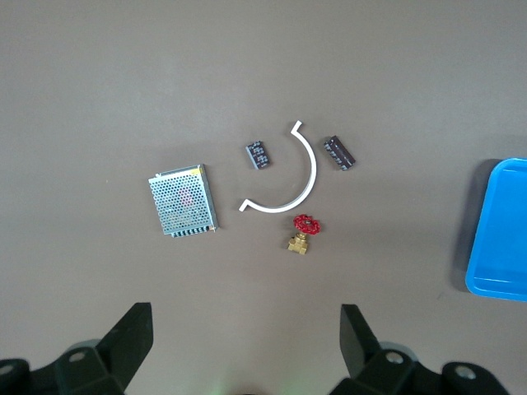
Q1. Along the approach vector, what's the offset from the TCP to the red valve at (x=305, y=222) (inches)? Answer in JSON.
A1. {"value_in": 17.0}

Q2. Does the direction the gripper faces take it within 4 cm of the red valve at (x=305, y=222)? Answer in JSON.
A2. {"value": false}

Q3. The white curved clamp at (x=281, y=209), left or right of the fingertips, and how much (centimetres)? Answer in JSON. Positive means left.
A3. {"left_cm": -3.8}

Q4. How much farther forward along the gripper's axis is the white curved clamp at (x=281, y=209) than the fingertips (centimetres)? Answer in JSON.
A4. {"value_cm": 43.8}

